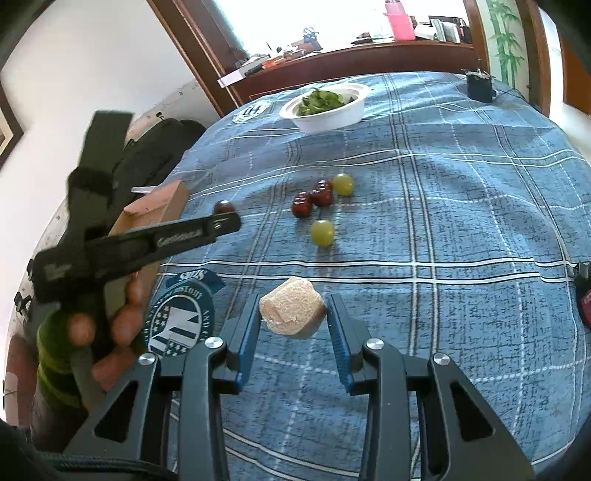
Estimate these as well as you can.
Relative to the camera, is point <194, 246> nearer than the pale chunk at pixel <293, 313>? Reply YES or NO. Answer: NO.
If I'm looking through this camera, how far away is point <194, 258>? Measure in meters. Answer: 0.266 m.
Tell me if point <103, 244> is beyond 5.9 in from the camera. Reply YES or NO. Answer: NO.
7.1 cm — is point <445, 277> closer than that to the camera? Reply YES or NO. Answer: NO.
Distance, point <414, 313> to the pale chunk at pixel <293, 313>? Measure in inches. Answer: 3.5 in.
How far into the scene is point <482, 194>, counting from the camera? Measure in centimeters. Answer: 15.7 cm.
